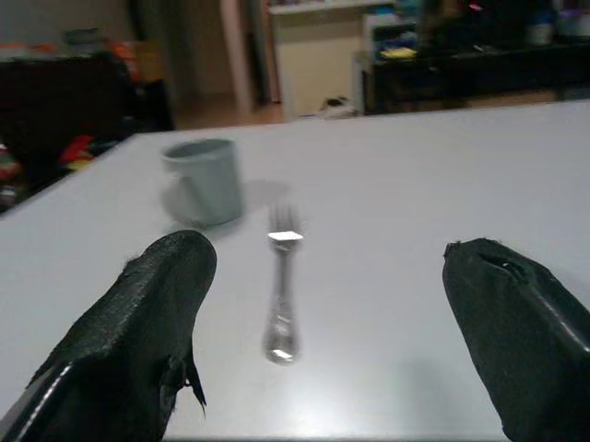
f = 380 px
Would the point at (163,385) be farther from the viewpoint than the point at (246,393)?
No.
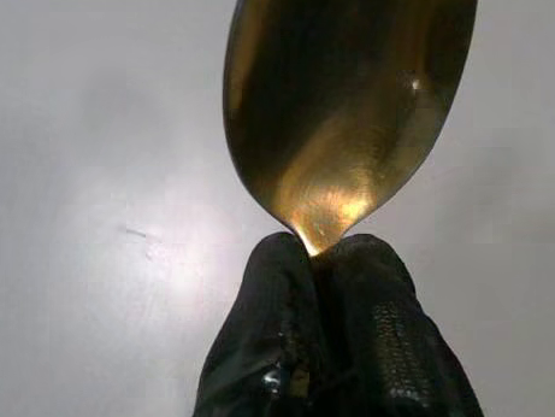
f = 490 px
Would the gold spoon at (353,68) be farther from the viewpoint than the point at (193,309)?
No.
